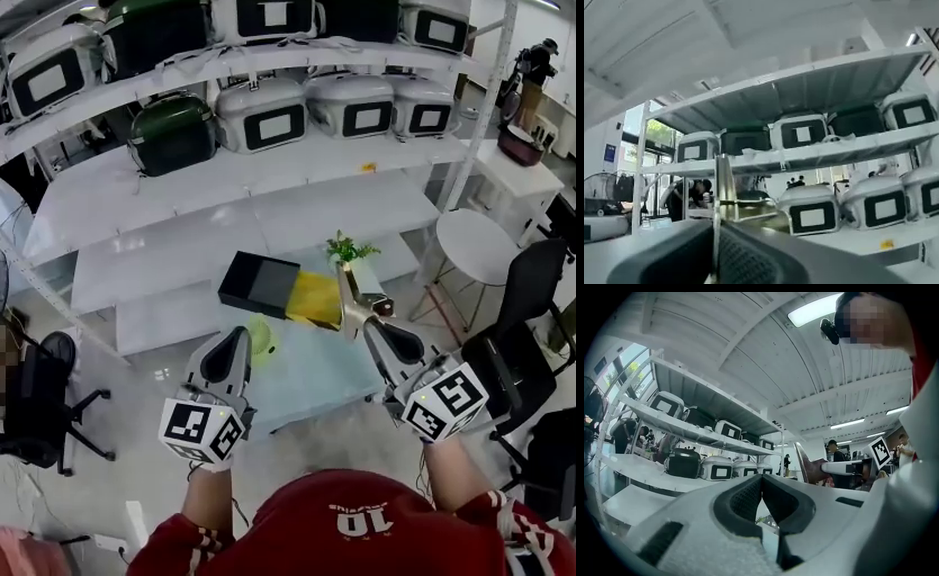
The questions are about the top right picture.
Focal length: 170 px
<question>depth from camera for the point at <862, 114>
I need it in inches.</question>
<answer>34.1 inches</answer>
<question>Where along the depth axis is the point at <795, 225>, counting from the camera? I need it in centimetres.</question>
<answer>85.3 centimetres</answer>
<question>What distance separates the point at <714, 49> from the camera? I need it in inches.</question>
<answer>68.8 inches</answer>
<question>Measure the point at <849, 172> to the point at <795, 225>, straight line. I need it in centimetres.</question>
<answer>485.2 centimetres</answer>
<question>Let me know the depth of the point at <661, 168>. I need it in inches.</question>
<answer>35.6 inches</answer>
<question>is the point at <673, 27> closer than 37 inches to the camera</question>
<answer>No</answer>
